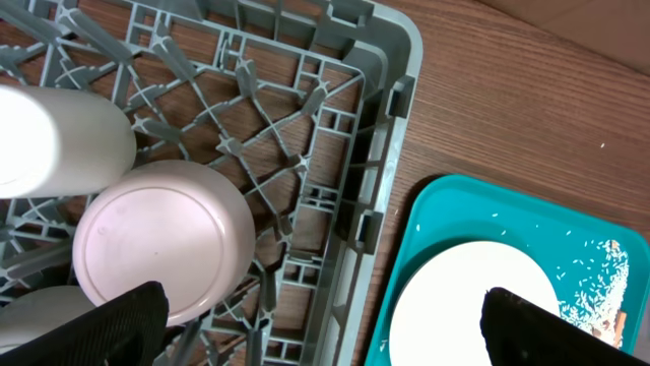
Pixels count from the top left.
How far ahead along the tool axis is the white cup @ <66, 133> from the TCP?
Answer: Approximately 9.6 centimetres.
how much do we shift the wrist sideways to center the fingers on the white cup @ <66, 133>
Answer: 13.7 centimetres left or so.
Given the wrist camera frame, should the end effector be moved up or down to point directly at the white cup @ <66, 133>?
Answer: Camera frame says up.
